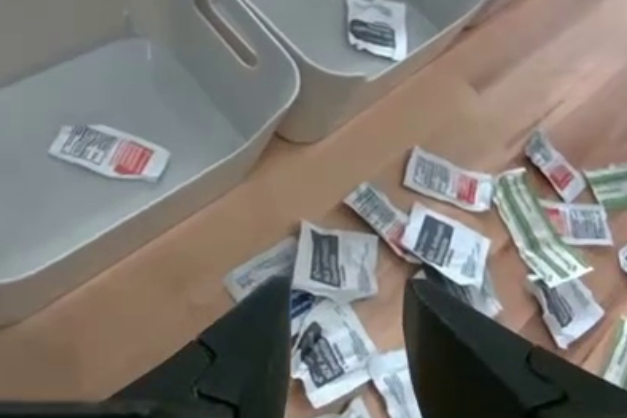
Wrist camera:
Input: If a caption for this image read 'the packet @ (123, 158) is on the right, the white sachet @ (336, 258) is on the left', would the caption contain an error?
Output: yes
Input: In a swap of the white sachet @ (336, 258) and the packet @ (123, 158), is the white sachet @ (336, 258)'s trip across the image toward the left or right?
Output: left
